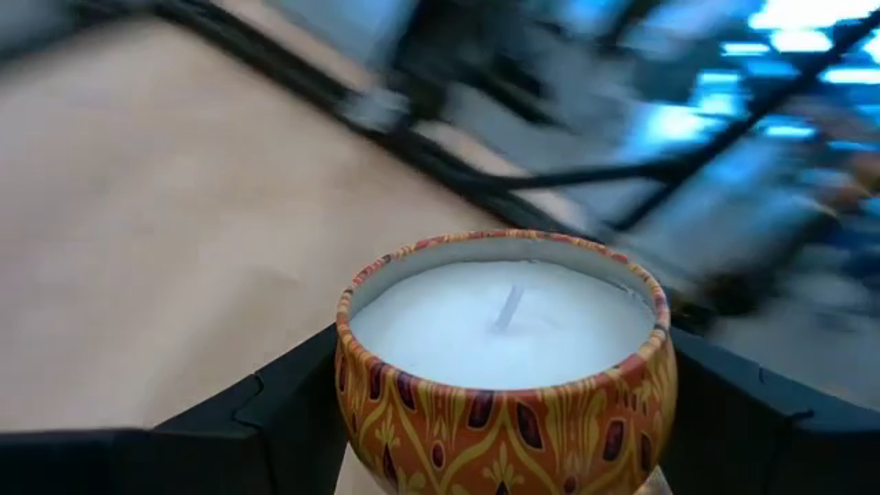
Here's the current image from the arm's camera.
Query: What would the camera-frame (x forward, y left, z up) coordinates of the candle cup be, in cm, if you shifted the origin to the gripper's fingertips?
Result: -5.1, -0.6, -0.6
